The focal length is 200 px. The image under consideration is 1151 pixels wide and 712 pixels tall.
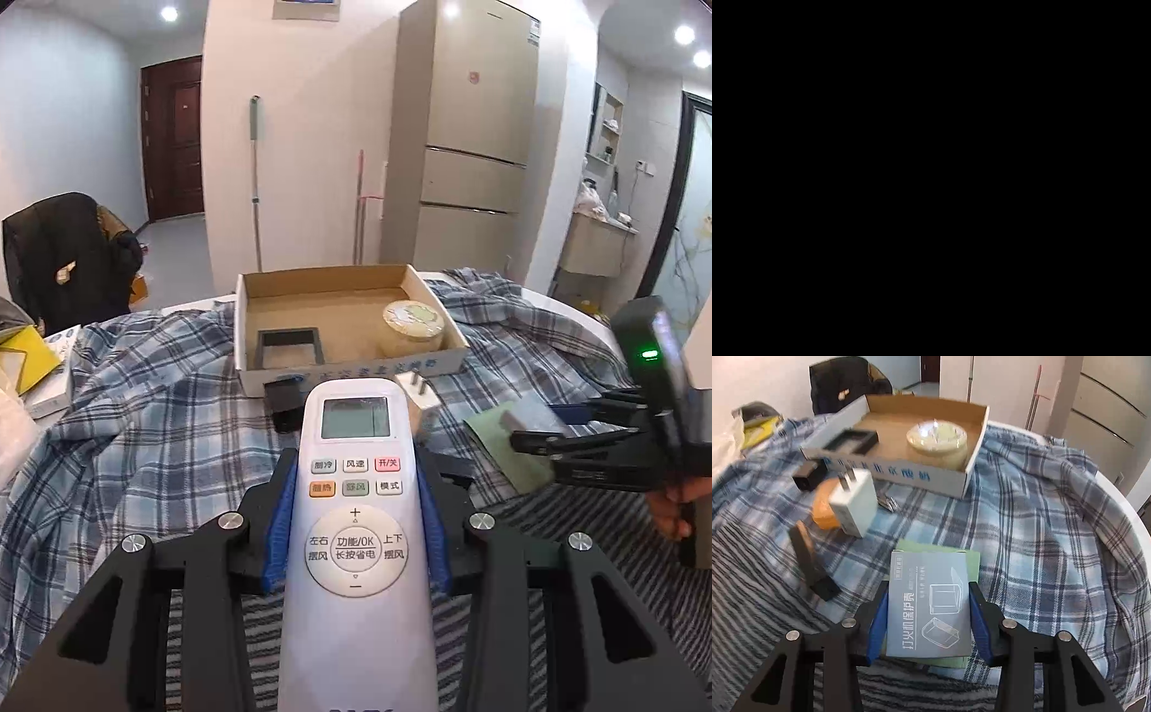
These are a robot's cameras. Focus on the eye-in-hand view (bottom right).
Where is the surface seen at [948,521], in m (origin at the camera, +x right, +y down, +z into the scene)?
(0.017, -0.012, 0.192)

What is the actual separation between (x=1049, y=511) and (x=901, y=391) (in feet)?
11.466

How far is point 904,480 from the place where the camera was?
0.213 m

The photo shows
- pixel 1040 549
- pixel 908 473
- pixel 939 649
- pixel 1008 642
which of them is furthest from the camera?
pixel 908 473

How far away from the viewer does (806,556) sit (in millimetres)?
127

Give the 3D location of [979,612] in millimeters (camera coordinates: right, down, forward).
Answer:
(24, 39, 88)

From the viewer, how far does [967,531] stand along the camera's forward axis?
185mm

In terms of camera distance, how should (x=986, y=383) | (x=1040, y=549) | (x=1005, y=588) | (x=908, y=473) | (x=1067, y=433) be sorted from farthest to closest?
1. (x=986, y=383)
2. (x=1067, y=433)
3. (x=908, y=473)
4. (x=1040, y=549)
5. (x=1005, y=588)

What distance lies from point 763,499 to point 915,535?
253 millimetres

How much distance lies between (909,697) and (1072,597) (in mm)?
158

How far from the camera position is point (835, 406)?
1.115 m

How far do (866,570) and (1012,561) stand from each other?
0.130 meters

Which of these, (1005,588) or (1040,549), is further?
(1040,549)

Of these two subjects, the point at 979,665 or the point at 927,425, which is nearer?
the point at 979,665

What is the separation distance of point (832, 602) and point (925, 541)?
0.099 meters

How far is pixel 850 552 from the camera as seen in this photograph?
169 millimetres

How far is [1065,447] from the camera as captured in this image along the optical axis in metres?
0.266

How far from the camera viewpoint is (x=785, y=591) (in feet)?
0.403

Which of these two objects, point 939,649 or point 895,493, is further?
point 895,493

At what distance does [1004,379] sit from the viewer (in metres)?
1.052

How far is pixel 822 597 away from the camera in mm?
131

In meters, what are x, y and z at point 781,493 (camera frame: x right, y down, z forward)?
(-0.216, -0.059, 0.215)
